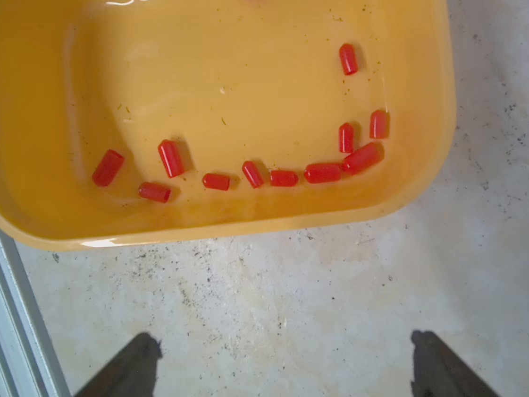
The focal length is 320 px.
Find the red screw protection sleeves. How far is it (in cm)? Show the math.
Location: (323, 173)
Opposite edges: (304, 174), (341, 171)
Span in pixels = √((341 - 304)² + (174 - 171)²) = 37 px
True span ≈ 2.5 cm
Depth = focal length · true span / span in pixels = 320 · 2.5 / 37 = 21.6 cm
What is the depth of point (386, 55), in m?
0.215
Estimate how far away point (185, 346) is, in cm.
25.2
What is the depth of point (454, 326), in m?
0.214
